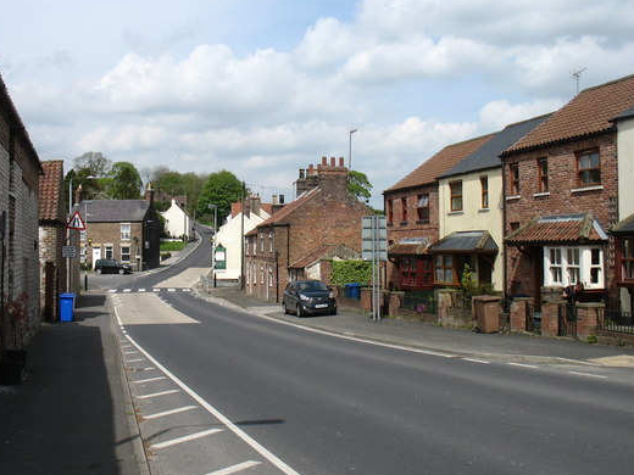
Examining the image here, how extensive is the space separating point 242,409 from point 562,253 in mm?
15822

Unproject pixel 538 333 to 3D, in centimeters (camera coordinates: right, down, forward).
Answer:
(673, 291, 2119)

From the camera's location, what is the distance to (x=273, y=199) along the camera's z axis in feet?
202

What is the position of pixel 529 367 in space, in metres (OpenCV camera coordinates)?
(4.73, 2.88, 15.48)

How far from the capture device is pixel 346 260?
40.6m

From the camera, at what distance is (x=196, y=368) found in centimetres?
1570

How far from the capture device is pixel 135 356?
60.1ft

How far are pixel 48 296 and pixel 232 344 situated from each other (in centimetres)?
1001

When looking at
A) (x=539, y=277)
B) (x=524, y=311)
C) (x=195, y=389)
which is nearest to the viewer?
(x=195, y=389)

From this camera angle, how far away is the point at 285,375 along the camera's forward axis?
14248 millimetres

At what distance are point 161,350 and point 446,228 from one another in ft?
56.7

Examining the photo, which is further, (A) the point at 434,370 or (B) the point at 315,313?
(B) the point at 315,313

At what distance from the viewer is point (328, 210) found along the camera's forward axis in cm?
4523

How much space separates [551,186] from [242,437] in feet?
61.8

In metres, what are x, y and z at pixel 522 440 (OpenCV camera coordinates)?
(2.51, 2.48, 8.53)

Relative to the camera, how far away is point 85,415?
32.5ft

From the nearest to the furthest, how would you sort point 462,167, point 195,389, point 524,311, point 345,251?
point 195,389 < point 524,311 < point 462,167 < point 345,251

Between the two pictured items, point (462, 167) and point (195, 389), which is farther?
point (462, 167)

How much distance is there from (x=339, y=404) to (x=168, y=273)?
68.7 metres

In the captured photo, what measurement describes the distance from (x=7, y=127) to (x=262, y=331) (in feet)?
42.4

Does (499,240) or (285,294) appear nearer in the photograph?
(499,240)

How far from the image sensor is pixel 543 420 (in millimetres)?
9607

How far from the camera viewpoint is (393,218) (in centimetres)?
3892
